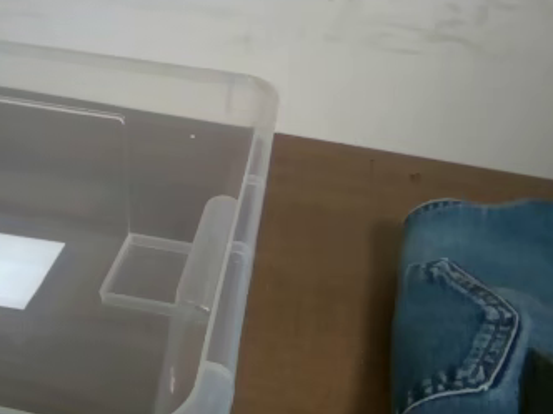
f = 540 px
### Tell me the distance from the viewpoint to the surface at (307, 371). Report lengths in centimetres.
32.3cm

### From this vantage point, how far off is the surface at (430, 273) (centimetres)?
35.8cm

### Is the surface at (254, 233) less than 50cm out from the lens? True or false?
true

### Answer this for the image: the surface at (280, 5) closer to the camera than the surface at (470, 215)? True or false?
false

### The surface at (433, 335): less than 40cm from camera? True or false?
true

### Range to the surface at (320, 308) (centimetres)?
37.2cm

### Estimate how far the surface at (280, 5) lies from the surface at (320, 308) in the physical scene. Report lengths in centimetres.
33.6cm

### How much is the distance from the surface at (430, 273) to the surface at (433, 335) (centimetres)?
5.8cm

